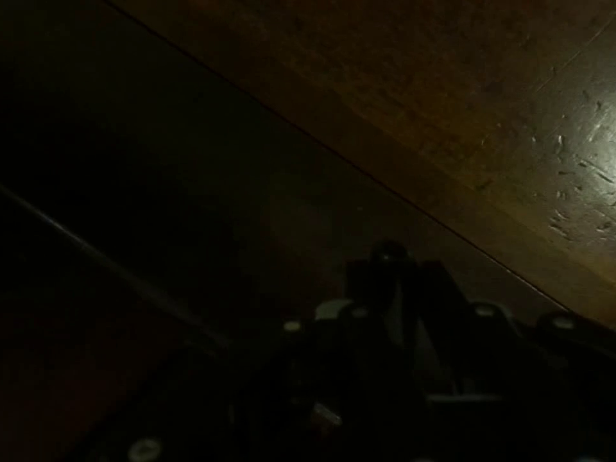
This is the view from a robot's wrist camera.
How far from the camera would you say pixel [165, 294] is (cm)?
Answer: It's 49.3 cm away.
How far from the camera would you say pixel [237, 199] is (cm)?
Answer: It's 45.0 cm away.
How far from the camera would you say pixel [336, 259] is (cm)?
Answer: It's 44.2 cm away.
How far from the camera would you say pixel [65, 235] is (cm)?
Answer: It's 49.6 cm away.
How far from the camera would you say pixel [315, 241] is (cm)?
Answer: It's 44.3 cm away.
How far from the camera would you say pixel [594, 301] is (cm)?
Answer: It's 39.9 cm away.
